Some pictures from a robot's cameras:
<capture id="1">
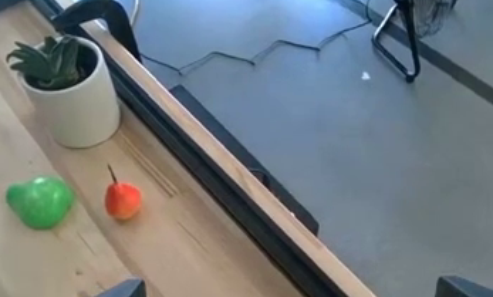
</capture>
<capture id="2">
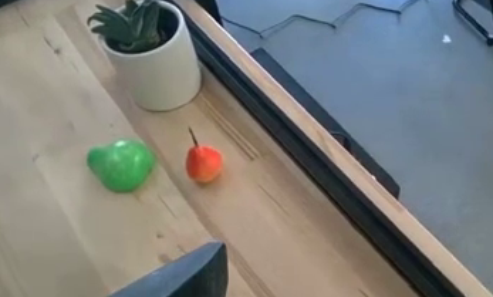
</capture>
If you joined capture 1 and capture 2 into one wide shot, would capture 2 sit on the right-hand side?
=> No
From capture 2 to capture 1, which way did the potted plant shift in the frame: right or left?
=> Left
